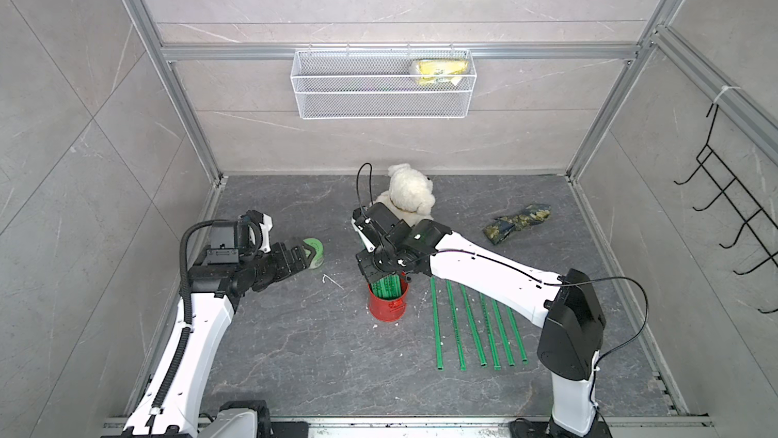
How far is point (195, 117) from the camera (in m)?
1.098
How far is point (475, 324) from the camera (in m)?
0.908
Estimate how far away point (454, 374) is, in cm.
84.0
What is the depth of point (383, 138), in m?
1.157
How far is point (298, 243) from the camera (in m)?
0.719
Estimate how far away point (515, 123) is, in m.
1.120
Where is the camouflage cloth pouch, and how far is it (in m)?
(496, 232), 1.067 m
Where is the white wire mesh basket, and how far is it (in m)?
(435, 83), 0.908 m
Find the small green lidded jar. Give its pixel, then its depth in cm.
(315, 243), 100.2 cm
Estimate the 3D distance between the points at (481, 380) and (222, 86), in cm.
98.4
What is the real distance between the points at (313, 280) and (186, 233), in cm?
42.8
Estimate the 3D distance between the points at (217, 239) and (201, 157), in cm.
68.6
